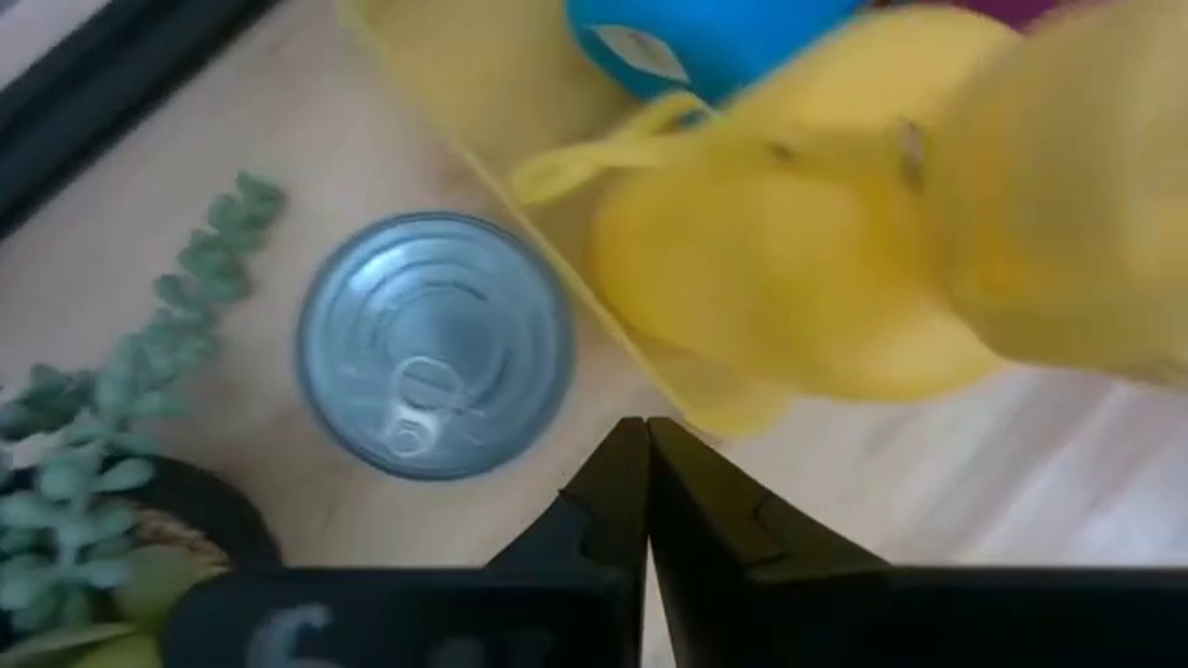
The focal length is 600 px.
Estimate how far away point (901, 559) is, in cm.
27.2
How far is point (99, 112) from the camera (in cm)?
17.6
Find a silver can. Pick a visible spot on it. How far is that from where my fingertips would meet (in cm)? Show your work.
Where the fingertips would meet: at (653, 444), depth ≈ 11.0 cm
Silver can: at (437, 344), depth ≈ 18.9 cm
Ahead = object depth − fingertip depth = 18.9 − 11.0 = 7.9 cm
Right of the fingertips ≈ -6.1 cm
Down from the fingertips ≈ -1.8 cm
Total distance = √(ahead² + right² + down²) = √(7.9² + (-6.1)² + (-1.8)²) = 10.1 cm
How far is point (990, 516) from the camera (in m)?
0.281
